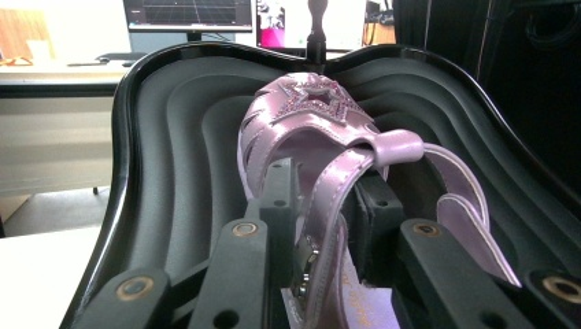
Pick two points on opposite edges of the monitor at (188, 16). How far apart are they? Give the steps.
Physical size ≈ 58.5 cm
Endpoints: (126, 16), (251, 16)
Size in the image = 251 - 126 = 125 px
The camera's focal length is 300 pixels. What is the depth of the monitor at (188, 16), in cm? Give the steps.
Depth = focal length × physical size / size in the image = 300 × 58.5 / 125 = 140.4 cm
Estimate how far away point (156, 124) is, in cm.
18.8
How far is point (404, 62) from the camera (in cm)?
26.5
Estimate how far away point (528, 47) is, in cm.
113.6
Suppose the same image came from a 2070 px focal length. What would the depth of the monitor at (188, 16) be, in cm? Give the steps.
Depth = focal length × physical size / size in the image = 2070 × 58.5 / 125 = 968.8 cm
